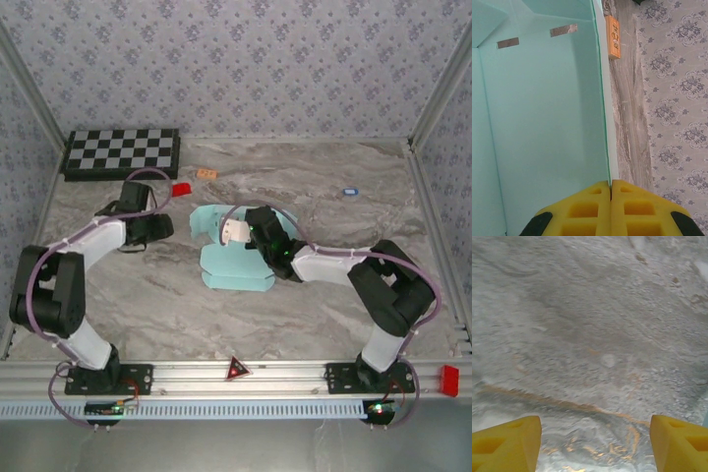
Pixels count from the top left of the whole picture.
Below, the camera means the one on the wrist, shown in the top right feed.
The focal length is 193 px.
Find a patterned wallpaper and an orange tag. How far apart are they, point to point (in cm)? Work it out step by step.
Patterned wallpaper: pixel (697, 98), depth ≈ 42.5 cm
Orange tag: pixel (613, 30), depth ≈ 29.4 cm
Gap across the image ≈ 20.9 cm
Depth gap = 42.5 - 29.4 = 13.1 cm
Distance = sqrt(gap across the image^2 + depth gap^2) = sqrt(20.9^2 + 13.1^2) = 24.7 cm
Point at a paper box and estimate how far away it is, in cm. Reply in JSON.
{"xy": [539, 123], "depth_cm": 13.6}
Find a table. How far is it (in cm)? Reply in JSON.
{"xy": [625, 123], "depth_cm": 35.4}
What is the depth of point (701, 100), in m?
0.422
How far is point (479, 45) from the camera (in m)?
0.143
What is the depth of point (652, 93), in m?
0.471
